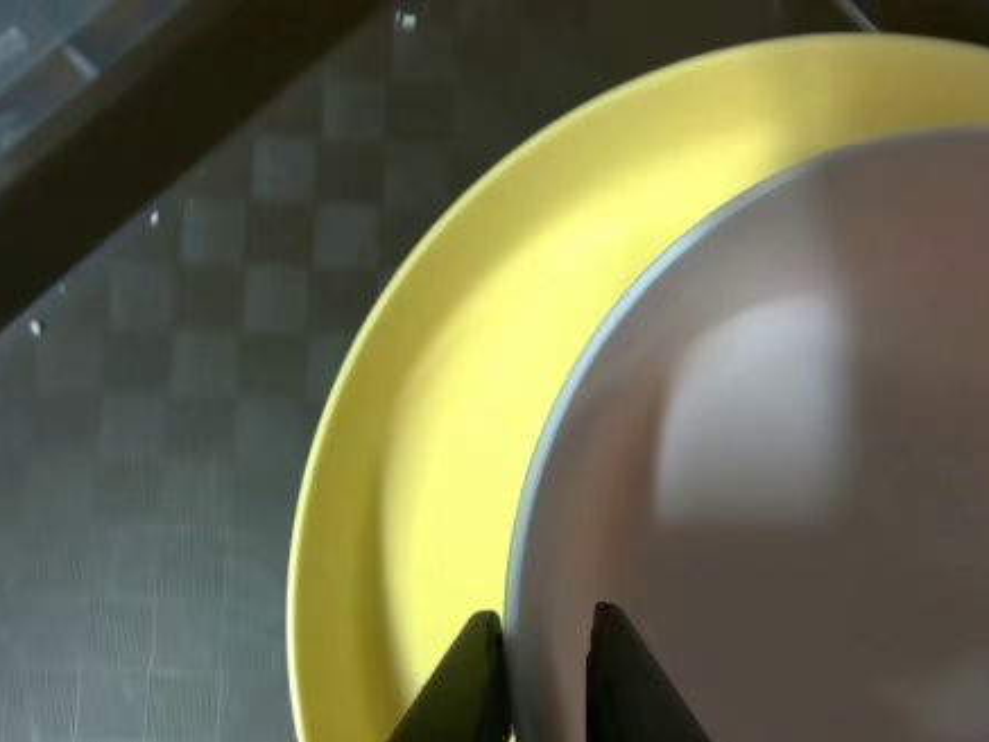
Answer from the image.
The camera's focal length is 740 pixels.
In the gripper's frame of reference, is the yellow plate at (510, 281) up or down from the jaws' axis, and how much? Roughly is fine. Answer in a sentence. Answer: For the arm to point straight at the yellow plate at (510, 281), its up/down shift in the gripper's own frame is 0.04 metres up.
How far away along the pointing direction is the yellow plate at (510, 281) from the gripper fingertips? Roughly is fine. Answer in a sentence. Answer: Projected onto the approach axis, the distance from the fingertips to the yellow plate at (510, 281) comes to 0.05 metres.
